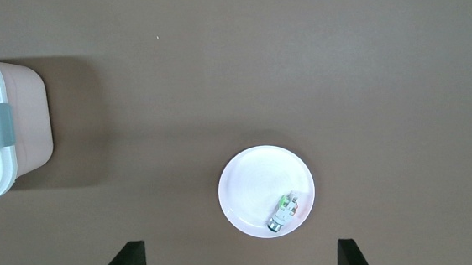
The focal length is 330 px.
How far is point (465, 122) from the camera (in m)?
0.61
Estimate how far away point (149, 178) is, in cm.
64.0
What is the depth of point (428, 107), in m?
0.61
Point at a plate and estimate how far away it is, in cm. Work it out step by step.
Location: (264, 173)
Opposite edges: (218, 192), (314, 192)
Span in the image = 314 - 218 = 96 px
Physical span ≈ 18.4 cm
Depth = focal length · physical span / span in the image = 330 · 18.4 / 96 = 63.2 cm
